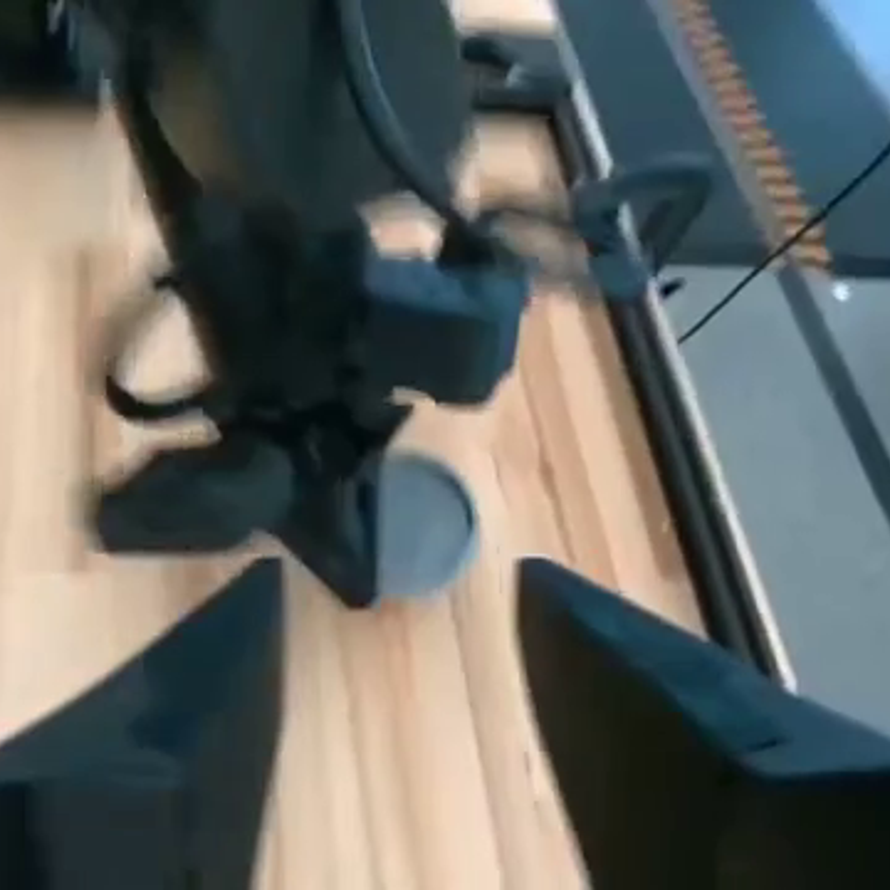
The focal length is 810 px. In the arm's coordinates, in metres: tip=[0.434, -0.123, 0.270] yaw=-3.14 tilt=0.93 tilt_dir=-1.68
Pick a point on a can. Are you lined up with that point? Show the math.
Can: pixel (421, 522)
Where the gripper would land if lowered straight down: (268, 835)
Offset right in the image ≈ 0.065 m
Offset up in the image ≈ 0.134 m
Image right, in the arm's axes = (cos(yaw), sin(yaw)) = (cos(-3.14), sin(-3.14)) = (-1.000, -0.002)
Image up, in the arm's axes = (-sin(yaw), cos(yaw)) = (0.002, -1.000)
Move = offset right · image right + offset up · image up = 0.065 · (-1.000, -0.002) + 0.134 · (0.002, -1.000) = (-0.065, -0.134) m
New position = tip + move = (0.434, -0.123) + (-0.065, -0.134) = (0.369, -0.257) m
Distance to move = √((-0.065)² + (-0.134)²) = 0.149 m
Lined up (within 0.02 m)? 0.149 ≥ 0.02, so no
